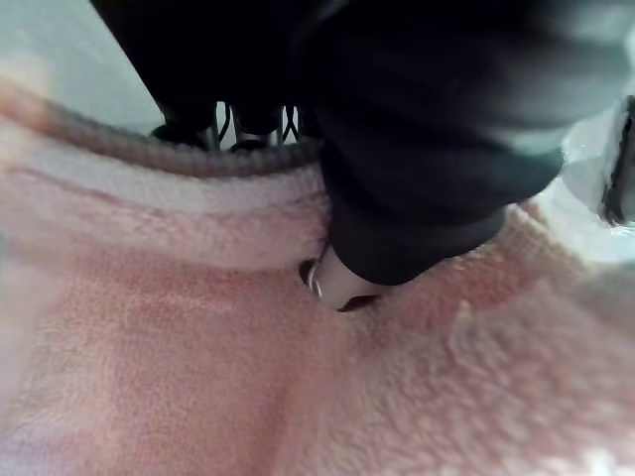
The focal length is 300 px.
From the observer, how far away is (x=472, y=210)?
64 millimetres

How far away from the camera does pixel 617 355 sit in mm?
76

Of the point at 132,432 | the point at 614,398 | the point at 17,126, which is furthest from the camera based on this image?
the point at 132,432

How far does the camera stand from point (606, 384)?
0.257ft

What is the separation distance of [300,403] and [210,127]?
0.131m

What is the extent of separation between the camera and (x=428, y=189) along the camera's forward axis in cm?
6.2

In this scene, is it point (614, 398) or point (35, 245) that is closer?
point (614, 398)

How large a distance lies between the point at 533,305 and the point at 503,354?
0.117 ft

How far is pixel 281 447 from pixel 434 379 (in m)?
0.082

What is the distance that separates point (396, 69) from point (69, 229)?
15.9 cm

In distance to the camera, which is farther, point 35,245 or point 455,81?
point 35,245

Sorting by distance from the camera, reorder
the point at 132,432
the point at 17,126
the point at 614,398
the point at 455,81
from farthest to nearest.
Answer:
the point at 132,432
the point at 17,126
the point at 614,398
the point at 455,81

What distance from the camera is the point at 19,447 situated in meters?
0.145

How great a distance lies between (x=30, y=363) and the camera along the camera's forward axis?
0.503 feet

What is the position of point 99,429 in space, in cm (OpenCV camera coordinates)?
(-11.1, 9.0, 14.6)

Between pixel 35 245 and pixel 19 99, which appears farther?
pixel 35 245

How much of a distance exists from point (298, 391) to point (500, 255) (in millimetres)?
105

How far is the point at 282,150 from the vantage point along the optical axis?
0.119 m

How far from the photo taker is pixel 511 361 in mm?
90

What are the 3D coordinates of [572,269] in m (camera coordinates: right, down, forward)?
(0.045, 0.004, 0.054)

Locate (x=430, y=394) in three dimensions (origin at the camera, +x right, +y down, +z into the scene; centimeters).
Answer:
(3.9, 5.5, 11.0)

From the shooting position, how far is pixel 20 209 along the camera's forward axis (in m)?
0.126

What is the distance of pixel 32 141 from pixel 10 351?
120 millimetres
